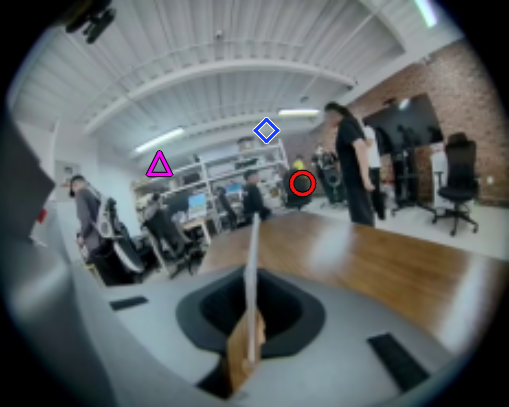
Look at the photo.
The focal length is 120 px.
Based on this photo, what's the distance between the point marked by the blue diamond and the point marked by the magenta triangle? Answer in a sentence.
Going straight from the point marked by the blue diamond to the point marked by the magenta triangle covers 3.37 m.
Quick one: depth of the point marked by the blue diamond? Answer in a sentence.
The image puts the point marked by the blue diamond at a depth of 3.31 m.
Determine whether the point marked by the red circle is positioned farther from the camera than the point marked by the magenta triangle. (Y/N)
N.
